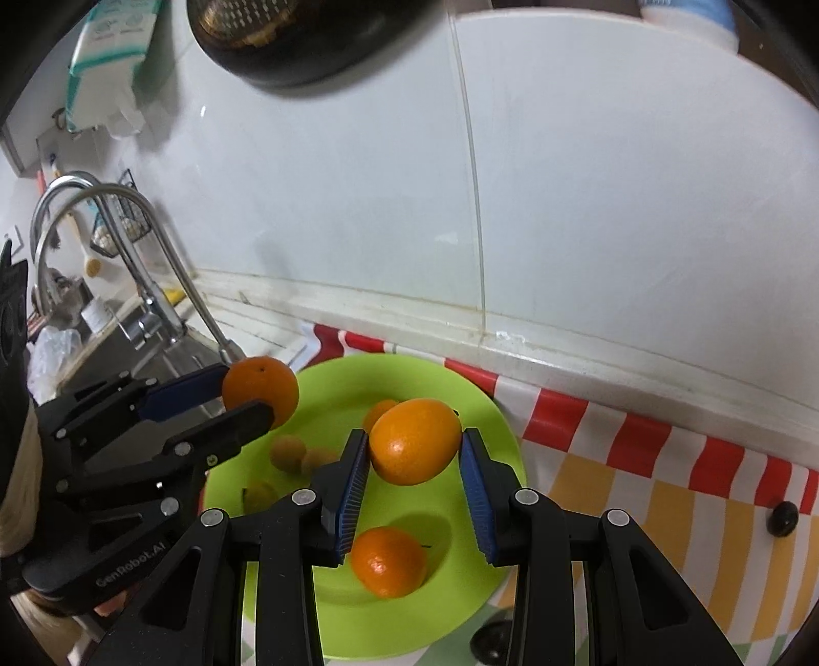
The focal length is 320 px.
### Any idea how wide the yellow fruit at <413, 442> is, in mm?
Maybe 37 millimeters.

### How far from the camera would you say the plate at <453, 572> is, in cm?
Approximately 13.4 centimeters.

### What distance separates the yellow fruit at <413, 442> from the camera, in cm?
10.7 centimeters.

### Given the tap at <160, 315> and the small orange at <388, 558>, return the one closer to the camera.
The small orange is closer.

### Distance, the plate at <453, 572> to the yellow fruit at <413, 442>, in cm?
Roughly 8.9 centimeters.

